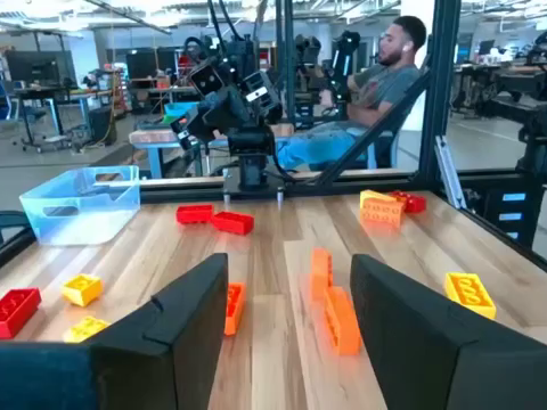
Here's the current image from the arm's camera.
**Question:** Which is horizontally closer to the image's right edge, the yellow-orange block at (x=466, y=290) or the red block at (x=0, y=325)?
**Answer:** the yellow-orange block

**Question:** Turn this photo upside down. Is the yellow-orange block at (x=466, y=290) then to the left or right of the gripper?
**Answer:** left

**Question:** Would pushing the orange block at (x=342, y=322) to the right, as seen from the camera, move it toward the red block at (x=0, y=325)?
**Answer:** no

